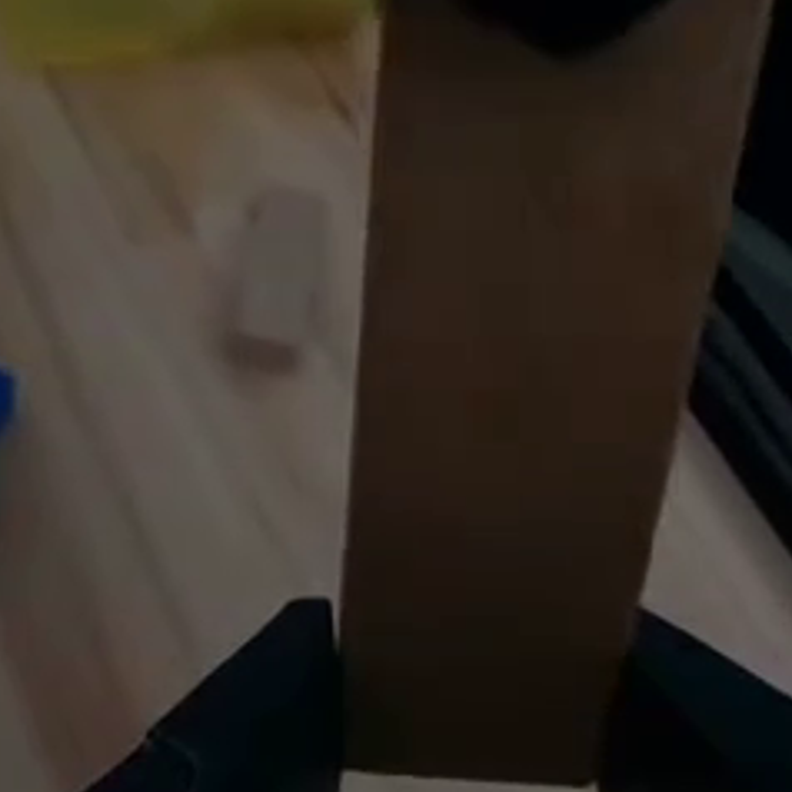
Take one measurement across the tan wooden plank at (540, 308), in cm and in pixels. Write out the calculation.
Physical size ≈ 2.6 cm
Endpoints: (366, 274), (692, 339)
Size in the image = sqrt((692 - 366)^2 + (339 - 274)^2) = 332 px
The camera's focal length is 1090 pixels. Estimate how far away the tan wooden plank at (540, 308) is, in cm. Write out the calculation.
Depth = focal length * physical size / size in the image = 1090 * 2.6 / 332 = 8.5 cm
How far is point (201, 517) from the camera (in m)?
0.352
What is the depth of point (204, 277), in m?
0.403
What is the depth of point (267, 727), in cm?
7.7
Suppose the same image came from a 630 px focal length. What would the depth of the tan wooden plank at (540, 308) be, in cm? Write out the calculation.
Depth = focal length * physical size / size in the image = 630 * 2.6 / 332 = 4.9 cm
